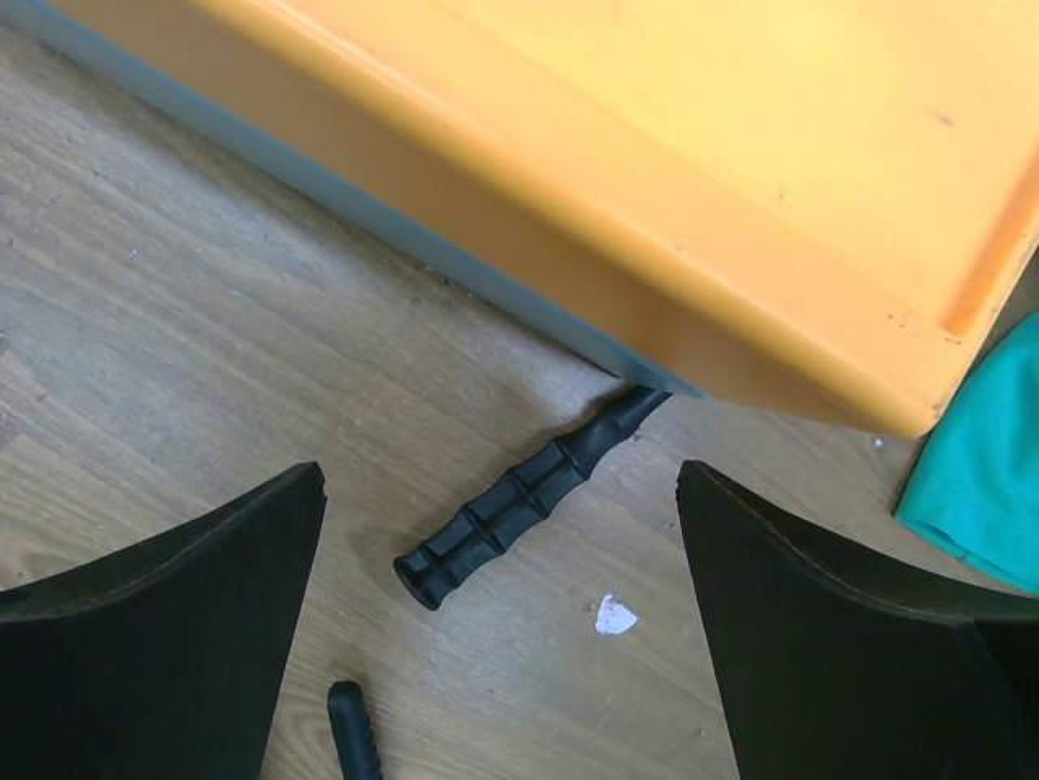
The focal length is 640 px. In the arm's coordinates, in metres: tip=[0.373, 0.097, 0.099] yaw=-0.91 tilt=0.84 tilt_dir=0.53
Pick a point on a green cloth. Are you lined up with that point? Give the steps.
Green cloth: at (971, 491)
Where the gripper would land if it went straight down: (476, 438)
Error right in the image ≈ 0.195 m
Error up in the image ≈ -0.026 m
Image right, in the arm's axes = (cos(yaw), sin(yaw)) = (cos(-0.91), sin(-0.91)) = (0.614, -0.790)
Image up, in the arm's axes = (-sin(yaw), cos(yaw)) = (0.790, 0.614)
Move = error right × image right + error up × image up = 0.195 × (0.614, -0.790) + (-0.026) × (0.790, 0.614) = (0.099, -0.170) m
New position = tip + move = (0.373, 0.097) + (0.099, -0.170) = (0.472, -0.073) m
Distance to move = √(0.099² + (-0.170)²) = 0.197 m
Lined up (within 0.02 m)? 0.197 ≥ 0.02, so no
